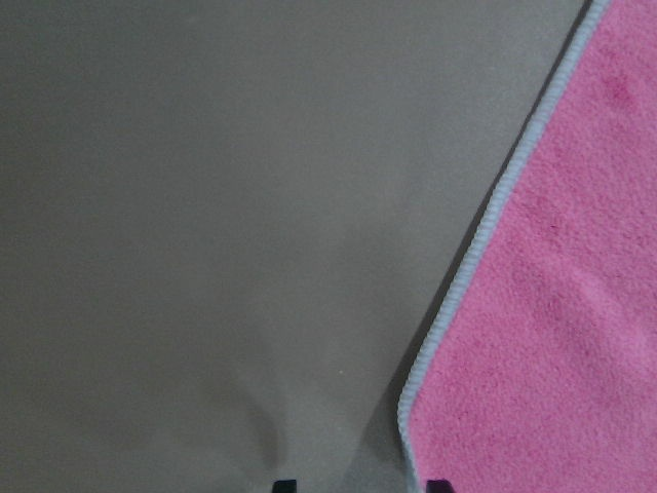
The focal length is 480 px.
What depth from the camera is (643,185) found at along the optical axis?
19.7 cm

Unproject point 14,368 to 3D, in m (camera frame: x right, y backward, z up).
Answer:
(-0.104, -0.157, -0.040)

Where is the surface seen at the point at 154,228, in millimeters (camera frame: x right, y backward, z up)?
(-60, -164, 7)

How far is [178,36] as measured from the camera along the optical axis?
0.540 feet

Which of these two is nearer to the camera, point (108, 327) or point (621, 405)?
point (108, 327)

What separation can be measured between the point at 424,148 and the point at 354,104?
0.102ft

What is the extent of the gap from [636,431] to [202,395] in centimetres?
17.4

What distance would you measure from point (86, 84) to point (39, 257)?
6.0cm

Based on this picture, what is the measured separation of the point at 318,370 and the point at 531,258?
94 mm

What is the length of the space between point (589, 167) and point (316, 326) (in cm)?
12.7

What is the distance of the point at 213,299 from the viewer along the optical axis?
0.552 ft

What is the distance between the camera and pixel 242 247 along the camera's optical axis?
0.557ft

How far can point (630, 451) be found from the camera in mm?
193

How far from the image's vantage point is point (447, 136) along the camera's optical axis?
0.183 meters

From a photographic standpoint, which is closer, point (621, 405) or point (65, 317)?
point (65, 317)

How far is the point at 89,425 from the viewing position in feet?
0.531

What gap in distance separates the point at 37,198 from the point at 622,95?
225mm

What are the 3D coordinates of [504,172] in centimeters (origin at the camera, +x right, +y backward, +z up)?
(6.9, -18.7, 3.0)

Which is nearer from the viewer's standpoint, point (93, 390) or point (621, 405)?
point (93, 390)

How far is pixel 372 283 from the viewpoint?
17.8cm

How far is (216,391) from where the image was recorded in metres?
0.169
